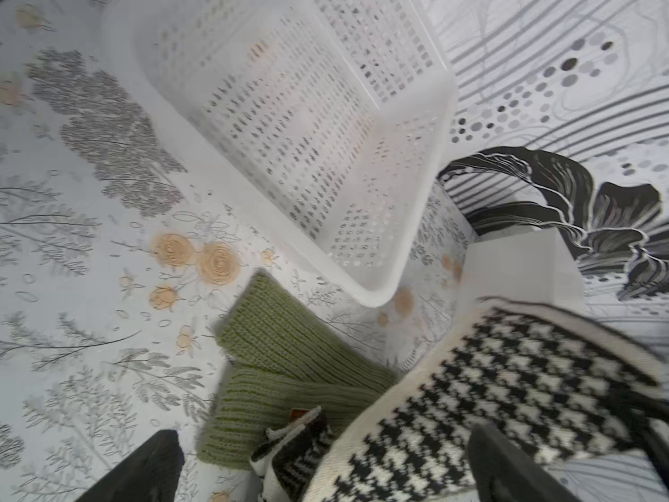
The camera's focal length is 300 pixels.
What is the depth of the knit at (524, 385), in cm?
25.2
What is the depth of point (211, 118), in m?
0.293
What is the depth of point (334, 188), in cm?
37.9
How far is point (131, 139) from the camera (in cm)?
24.9
